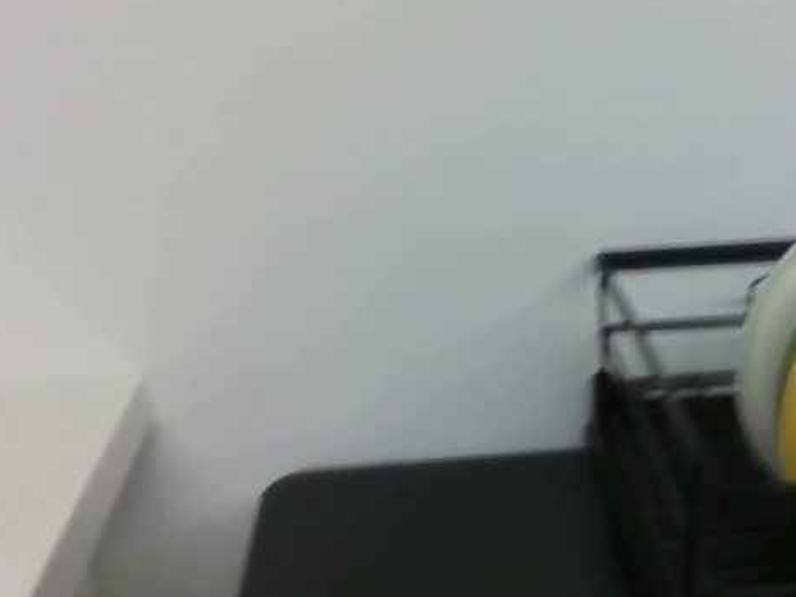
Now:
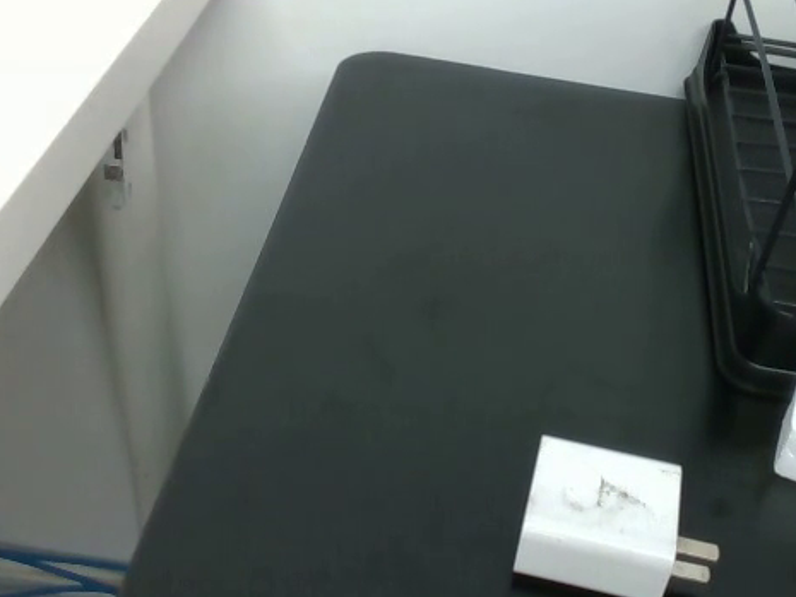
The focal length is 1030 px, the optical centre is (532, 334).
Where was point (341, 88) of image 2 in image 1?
[269, 519]
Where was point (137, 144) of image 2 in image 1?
out of view
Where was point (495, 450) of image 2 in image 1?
out of view
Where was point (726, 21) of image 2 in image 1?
[604, 372]
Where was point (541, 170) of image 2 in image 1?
[469, 555]
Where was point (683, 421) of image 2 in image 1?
out of view
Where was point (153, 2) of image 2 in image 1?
[78, 495]
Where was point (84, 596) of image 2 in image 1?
out of view
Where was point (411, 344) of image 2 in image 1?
out of view
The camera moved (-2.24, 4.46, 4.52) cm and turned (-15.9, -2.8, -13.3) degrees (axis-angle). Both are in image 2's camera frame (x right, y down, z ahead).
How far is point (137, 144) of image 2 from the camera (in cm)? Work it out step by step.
Same point in image 1: out of view, so can't triangulate
Depth by eye ≈ 69.9 cm
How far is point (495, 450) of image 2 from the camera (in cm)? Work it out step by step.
Same point in image 1: out of view, so can't triangulate
Depth by eye ≈ 41.1 cm
